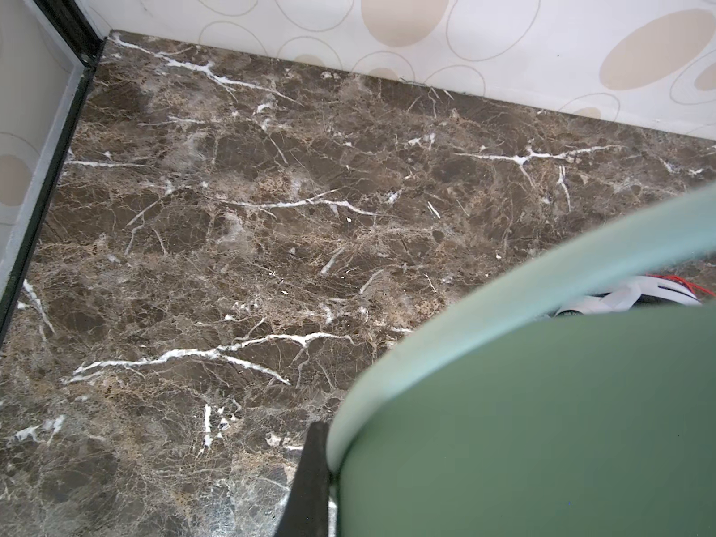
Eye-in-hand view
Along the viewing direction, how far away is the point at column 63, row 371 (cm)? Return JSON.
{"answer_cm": 29.6}
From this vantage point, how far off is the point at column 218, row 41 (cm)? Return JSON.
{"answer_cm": 41.7}
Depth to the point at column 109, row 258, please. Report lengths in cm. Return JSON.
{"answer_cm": 32.9}
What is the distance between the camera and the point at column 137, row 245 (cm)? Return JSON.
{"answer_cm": 33.9}
